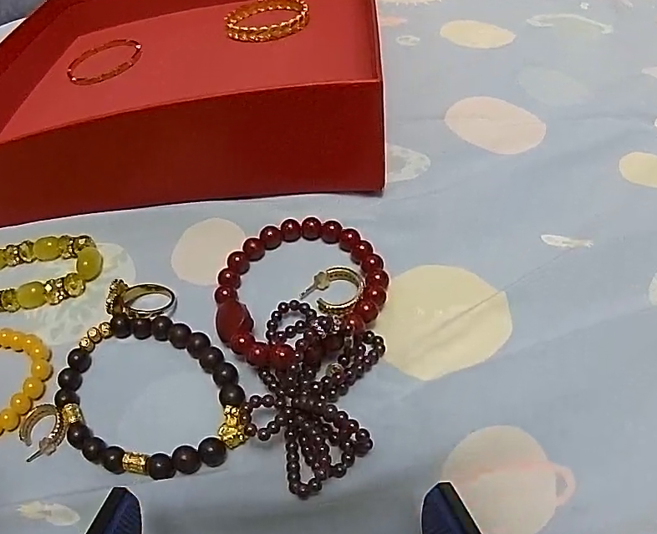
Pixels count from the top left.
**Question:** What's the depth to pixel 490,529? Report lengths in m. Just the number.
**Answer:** 0.119

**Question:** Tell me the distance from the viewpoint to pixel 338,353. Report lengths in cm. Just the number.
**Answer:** 15.5

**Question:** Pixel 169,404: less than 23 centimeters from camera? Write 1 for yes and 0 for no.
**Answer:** 1

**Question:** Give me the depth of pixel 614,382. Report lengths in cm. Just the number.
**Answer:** 14.3

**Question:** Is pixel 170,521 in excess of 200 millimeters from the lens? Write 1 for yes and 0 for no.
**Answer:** 0

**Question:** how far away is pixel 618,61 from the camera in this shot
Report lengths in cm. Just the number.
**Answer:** 27.9

